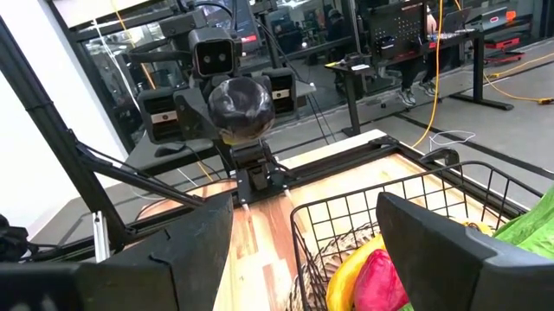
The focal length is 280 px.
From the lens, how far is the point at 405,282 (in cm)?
8.6

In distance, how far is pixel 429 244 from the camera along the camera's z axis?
0.07 m

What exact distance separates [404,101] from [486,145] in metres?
1.20

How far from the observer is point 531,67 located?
3389 mm

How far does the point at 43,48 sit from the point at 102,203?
10.774 feet

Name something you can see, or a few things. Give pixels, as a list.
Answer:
- basket [415, 199]

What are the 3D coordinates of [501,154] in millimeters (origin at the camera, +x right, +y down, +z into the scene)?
(1601, -6, 2027)

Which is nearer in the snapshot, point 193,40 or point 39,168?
point 193,40

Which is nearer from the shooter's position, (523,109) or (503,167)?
(503,167)

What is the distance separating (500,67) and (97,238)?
4653mm

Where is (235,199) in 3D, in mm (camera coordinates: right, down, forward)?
(-118, 111, 706)

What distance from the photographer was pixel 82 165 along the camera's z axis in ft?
1.94

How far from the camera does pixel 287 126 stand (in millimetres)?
3698

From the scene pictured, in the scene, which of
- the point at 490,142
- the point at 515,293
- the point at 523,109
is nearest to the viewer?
the point at 515,293

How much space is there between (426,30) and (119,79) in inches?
132.95

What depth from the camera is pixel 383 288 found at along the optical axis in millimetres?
317

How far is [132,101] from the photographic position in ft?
11.53

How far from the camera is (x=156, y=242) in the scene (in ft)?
0.21
